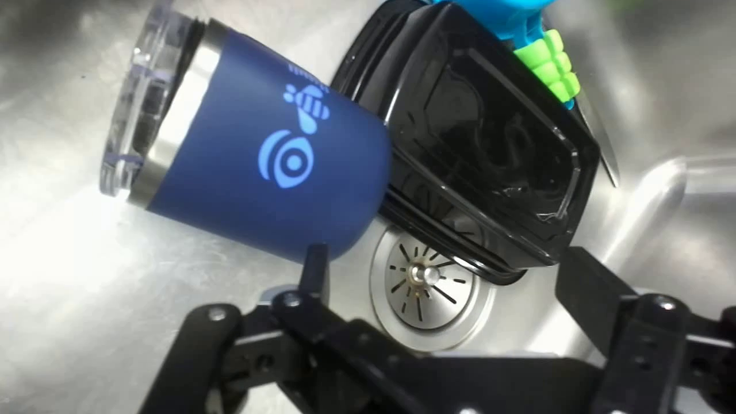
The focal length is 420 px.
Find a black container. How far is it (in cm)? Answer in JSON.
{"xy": [497, 150], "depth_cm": 27.9}
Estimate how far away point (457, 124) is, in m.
0.263
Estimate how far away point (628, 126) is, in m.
0.412
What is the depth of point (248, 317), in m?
0.116
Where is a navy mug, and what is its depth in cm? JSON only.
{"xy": [246, 153], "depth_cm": 16.2}
